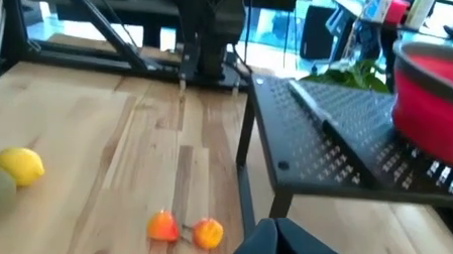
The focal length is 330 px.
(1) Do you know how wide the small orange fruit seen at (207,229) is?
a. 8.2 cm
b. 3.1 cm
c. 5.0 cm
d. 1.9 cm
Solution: b. 3.1 cm
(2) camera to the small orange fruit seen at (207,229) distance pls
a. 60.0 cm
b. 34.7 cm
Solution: b. 34.7 cm
